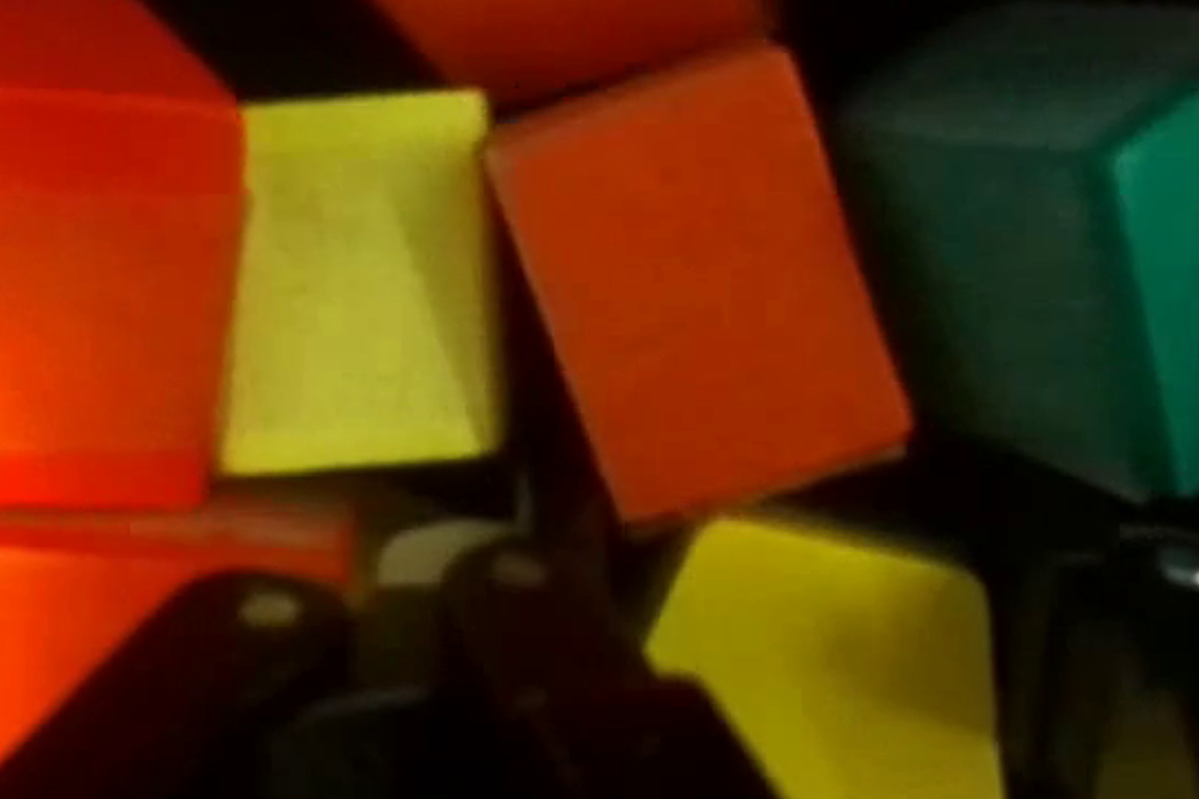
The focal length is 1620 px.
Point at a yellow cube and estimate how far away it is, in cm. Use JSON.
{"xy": [369, 327], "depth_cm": 14.4}
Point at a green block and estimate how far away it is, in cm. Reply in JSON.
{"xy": [1076, 151], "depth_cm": 12.2}
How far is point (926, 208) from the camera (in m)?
0.140
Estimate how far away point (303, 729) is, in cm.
11.2
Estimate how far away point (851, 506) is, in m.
0.157
